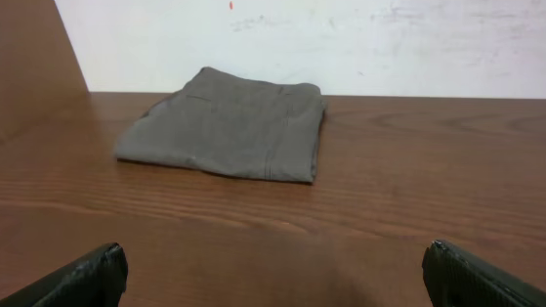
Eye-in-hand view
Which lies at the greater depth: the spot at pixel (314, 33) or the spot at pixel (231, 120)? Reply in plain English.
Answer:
Of the spot at pixel (314, 33) and the spot at pixel (231, 120), the camera is farther from the spot at pixel (314, 33).
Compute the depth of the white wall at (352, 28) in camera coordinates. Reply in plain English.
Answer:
The camera depth at the white wall at (352, 28) is 21.0 inches.
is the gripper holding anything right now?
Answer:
no, it's empty
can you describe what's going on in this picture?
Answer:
a dark grey piece of fabric, seemingly folded, is lying on a brown wood-grain surface with a white wall or panel behind it. the black tips of a gripper poke in at the bottom left and bottom right, and they aren't touching the fabric.
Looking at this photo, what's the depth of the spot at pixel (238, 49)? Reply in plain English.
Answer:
The spot at pixel (238, 49) appears at a camera distance of 23.1 inches.
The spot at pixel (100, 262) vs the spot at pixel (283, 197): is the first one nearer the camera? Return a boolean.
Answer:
true
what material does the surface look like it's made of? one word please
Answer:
wood
